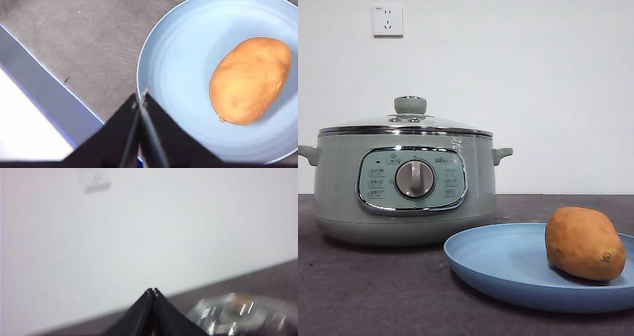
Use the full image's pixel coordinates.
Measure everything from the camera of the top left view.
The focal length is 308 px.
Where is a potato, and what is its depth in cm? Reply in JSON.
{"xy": [250, 79], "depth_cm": 27.8}
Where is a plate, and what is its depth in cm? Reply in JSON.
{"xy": [186, 57], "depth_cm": 36.8}
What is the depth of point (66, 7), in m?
0.47
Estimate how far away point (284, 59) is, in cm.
28.5
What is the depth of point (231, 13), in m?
0.37
